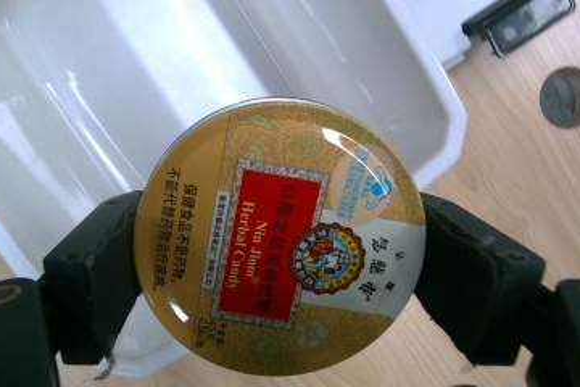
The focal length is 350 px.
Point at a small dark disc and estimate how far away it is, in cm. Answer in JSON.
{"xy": [563, 97], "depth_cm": 27.4}
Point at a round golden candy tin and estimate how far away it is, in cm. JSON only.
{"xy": [279, 236], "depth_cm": 7.9}
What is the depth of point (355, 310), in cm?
8.3
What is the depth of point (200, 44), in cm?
25.0
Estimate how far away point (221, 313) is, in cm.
8.3
